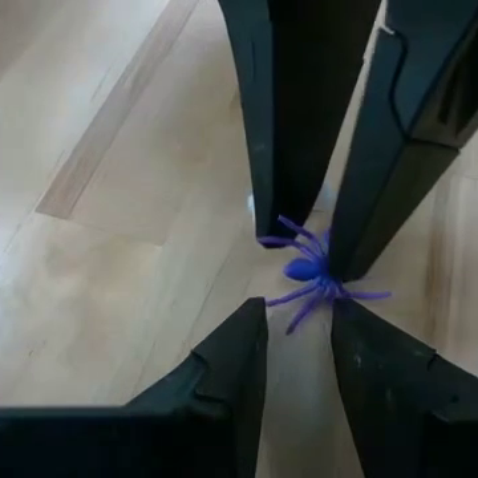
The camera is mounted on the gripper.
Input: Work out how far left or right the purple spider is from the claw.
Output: I'd say 0.1 centimeters right.
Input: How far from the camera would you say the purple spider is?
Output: It's about 10.9 centimeters away.
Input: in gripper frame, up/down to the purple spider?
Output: Move 1.2 centimeters up.
